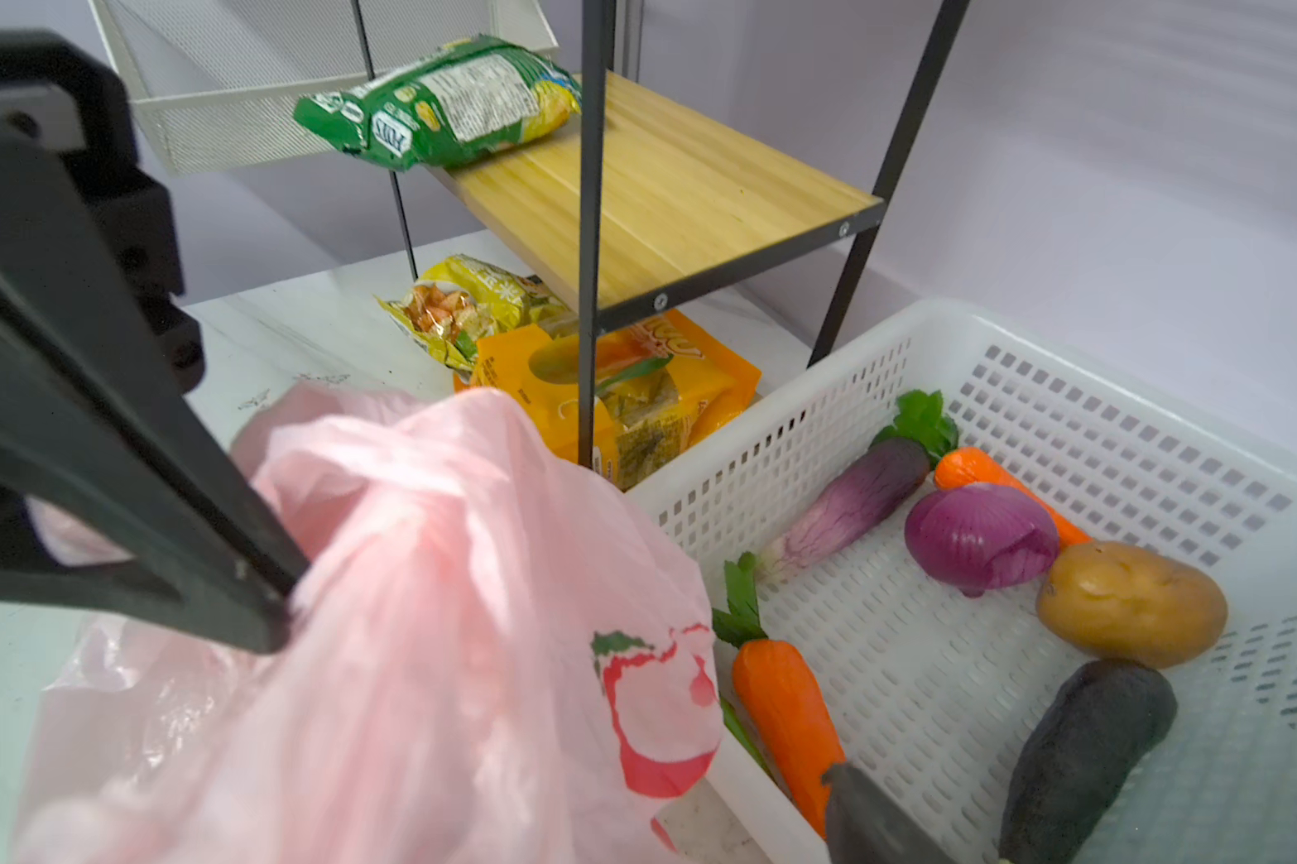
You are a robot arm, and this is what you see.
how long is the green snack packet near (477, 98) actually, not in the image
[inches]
5.8in.
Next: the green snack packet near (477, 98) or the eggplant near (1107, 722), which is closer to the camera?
The eggplant.
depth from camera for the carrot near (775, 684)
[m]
0.279m.
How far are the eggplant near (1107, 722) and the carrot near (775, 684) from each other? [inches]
6.2in.
